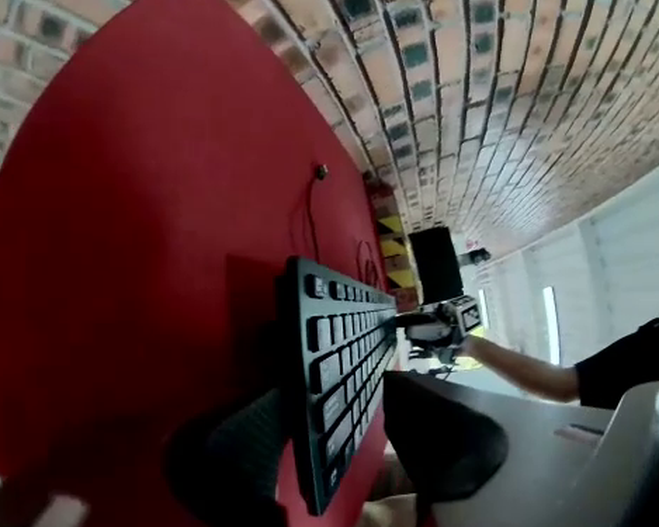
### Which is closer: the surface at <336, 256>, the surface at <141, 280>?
surface at <141, 280>

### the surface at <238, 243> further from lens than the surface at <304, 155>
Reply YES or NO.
NO.

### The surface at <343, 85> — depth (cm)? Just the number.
30.5

